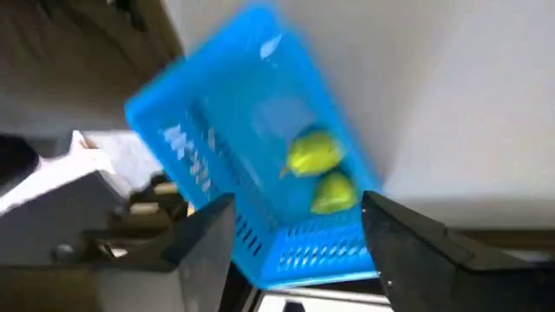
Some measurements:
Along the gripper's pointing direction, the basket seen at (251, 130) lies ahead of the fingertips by 0.115 meters.
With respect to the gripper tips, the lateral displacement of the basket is 0.031 meters left.
